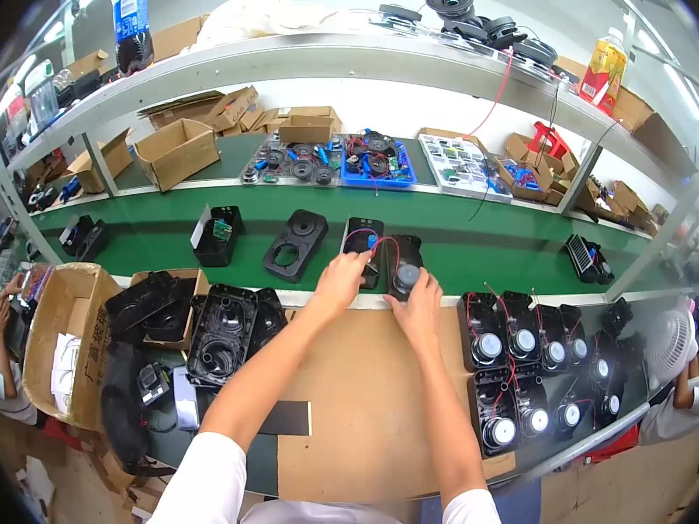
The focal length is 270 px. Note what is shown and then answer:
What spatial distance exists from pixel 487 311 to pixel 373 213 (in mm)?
437

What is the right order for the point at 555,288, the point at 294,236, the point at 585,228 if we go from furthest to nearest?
the point at 585,228
the point at 555,288
the point at 294,236

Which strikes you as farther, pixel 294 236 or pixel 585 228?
pixel 585 228

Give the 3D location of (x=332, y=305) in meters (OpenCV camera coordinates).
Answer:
(-0.028, 0.070, 0.428)

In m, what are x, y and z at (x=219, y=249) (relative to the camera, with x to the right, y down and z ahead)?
(-0.325, -0.031, 0.614)

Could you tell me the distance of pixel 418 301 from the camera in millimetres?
467

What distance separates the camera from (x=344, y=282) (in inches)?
17.52

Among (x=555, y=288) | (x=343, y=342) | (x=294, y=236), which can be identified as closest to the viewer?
(x=343, y=342)

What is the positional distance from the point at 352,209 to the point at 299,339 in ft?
1.707

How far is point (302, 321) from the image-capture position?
0.400 metres

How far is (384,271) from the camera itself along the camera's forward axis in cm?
61.6

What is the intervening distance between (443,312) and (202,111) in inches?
101.28

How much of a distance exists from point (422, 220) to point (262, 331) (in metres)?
0.583

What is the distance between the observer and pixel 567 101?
0.223 meters

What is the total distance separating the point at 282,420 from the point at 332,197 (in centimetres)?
65.5

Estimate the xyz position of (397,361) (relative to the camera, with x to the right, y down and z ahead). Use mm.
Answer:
(95, 197, 497)

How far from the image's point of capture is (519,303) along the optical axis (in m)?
0.563

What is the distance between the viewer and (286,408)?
0.433 meters

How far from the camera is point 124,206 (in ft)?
2.861

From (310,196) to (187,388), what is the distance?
65.5 centimetres

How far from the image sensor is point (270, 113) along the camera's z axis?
6.752 feet

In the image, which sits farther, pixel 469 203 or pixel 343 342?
pixel 469 203
